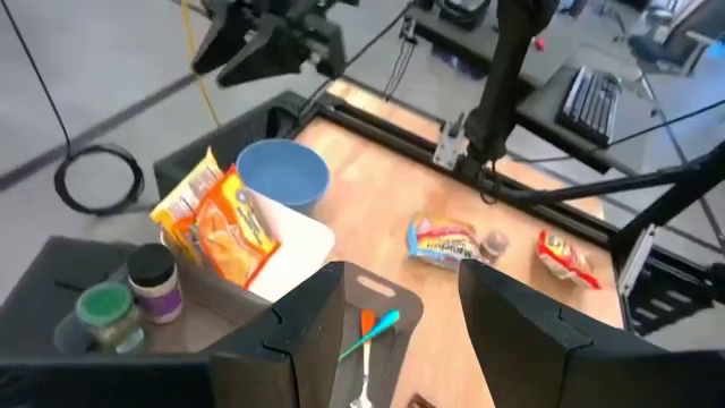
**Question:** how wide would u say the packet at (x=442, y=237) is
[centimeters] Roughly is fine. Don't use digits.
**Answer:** thirteen centimetres

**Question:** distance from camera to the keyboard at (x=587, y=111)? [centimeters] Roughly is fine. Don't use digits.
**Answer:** one hundred one centimetres

